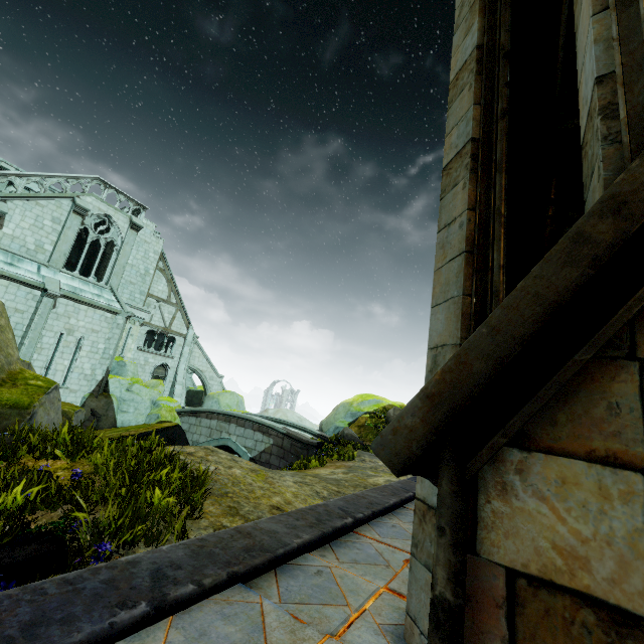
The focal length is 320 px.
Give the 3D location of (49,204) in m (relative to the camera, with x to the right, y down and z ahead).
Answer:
(-15.80, -6.80, 18.69)

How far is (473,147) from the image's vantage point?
3.02 meters

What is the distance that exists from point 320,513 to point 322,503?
0.52 meters

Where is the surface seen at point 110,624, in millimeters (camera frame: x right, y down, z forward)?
(-1208, 1724, 1836)

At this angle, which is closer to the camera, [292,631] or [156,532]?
[292,631]

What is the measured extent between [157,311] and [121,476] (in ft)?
86.9

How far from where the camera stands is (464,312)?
2596 millimetres

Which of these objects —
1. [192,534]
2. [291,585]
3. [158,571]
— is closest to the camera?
[158,571]

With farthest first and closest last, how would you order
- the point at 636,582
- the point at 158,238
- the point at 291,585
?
the point at 158,238 → the point at 291,585 → the point at 636,582

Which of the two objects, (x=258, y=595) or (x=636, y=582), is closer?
(x=636, y=582)

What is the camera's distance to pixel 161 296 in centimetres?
2783

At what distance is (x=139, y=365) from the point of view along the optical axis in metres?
26.2

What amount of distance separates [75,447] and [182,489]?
2155mm

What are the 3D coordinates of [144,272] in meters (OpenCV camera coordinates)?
(-14.31, -4.01, 25.95)

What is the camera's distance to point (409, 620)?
2.38 m

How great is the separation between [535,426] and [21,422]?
8.91 metres

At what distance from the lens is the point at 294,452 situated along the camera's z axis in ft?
53.4

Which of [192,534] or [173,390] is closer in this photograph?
[192,534]

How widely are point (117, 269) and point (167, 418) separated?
409 inches

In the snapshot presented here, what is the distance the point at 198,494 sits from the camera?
13.8 ft

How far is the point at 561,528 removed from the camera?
33.1 inches

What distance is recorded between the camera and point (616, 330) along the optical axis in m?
0.88

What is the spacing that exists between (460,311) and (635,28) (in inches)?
68.3
